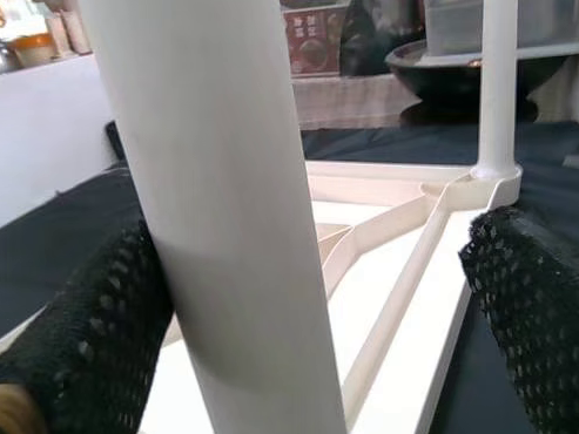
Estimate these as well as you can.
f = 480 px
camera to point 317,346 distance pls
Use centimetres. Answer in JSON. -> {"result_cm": 9.4}
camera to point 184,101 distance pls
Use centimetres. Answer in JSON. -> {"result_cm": 7.3}
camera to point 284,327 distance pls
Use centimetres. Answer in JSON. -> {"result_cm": 8.8}
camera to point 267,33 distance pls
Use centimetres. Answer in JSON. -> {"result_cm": 7.5}
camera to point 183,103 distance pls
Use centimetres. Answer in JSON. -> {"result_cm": 7.3}
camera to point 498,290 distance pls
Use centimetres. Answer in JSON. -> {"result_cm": 8.6}
